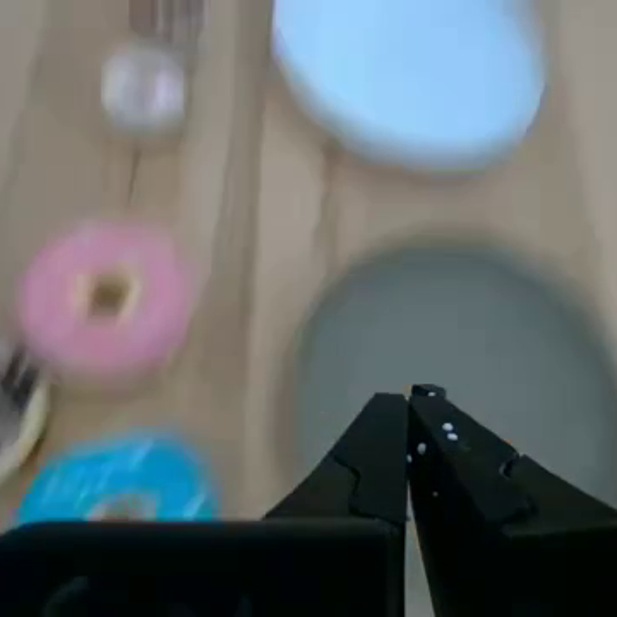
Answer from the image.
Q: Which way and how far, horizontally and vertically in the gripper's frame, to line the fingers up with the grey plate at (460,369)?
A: Shift 2.0 in to the right and 3.4 in down.
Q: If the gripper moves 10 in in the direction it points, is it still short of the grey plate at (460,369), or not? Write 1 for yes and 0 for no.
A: 0
